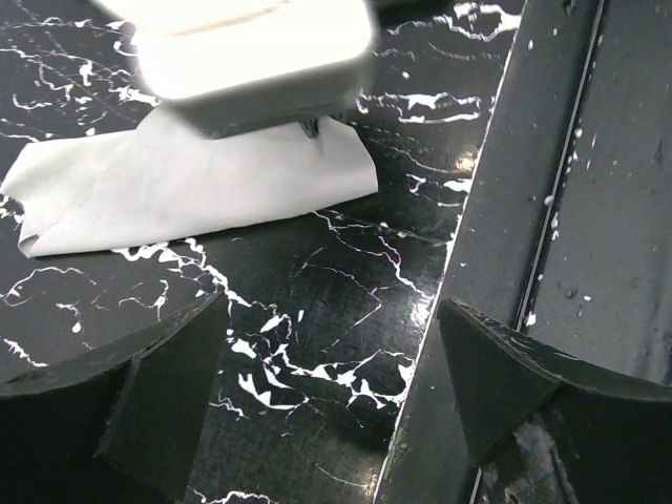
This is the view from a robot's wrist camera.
Relative to where the hand is now, is the cloth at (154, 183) left or right?
=> left
Measured only along the gripper's pointing direction, how far away from the fingertips is the cloth, in meters? Roughly is fine. Number only.
=> 0.12
